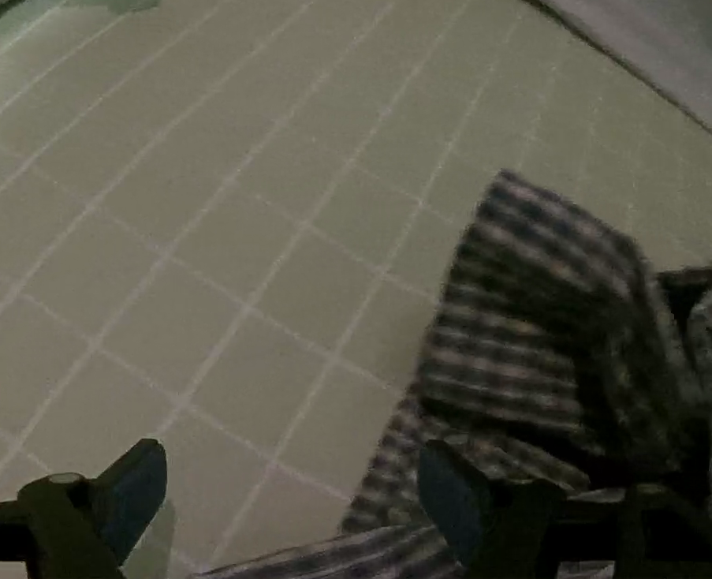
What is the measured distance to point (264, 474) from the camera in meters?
0.19

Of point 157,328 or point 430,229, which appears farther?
point 430,229

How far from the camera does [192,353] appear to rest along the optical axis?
205 mm

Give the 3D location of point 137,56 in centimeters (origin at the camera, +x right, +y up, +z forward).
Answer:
(-10.8, 11.8, 26.4)

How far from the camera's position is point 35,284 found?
198mm

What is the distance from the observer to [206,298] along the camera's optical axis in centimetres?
21.7

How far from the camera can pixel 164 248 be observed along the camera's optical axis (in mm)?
221

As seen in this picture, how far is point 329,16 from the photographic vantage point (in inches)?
12.56

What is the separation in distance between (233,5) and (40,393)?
0.24 metres

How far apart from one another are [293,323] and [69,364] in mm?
85

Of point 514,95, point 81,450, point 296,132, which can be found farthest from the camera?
point 514,95

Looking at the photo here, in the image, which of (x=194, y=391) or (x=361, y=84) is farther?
(x=361, y=84)

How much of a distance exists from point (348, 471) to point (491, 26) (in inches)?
12.11

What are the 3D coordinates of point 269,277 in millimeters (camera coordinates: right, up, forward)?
(-34, 5, 229)

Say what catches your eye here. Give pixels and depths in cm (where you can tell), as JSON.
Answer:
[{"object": "white grid", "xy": [150, 229], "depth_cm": 22.3}, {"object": "dark plaid shirt", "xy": [607, 338]}]

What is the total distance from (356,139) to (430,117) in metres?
0.05

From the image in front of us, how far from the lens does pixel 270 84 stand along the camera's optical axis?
27.9 centimetres

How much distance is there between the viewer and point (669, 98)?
40.8cm
